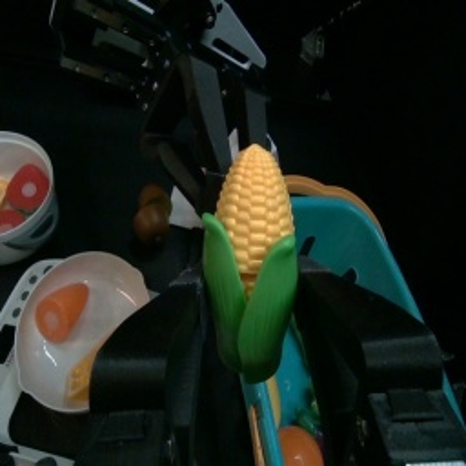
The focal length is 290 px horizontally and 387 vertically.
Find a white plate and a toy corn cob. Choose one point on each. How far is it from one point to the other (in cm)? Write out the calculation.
White plate: pixel (117, 288), depth ≈ 31.4 cm
Toy corn cob: pixel (250, 255), depth ≈ 10.5 cm
Gap in the image plane ≈ 13.8 cm
Depth gap = 31.4 − 10.5 = 20.9 cm
Straight-line distance = √(gap in the image plane² + depth gap²) = √(13.8² + 20.9²) = 25.0 cm
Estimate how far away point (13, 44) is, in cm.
48.6
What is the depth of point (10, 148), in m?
0.348
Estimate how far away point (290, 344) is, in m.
0.371
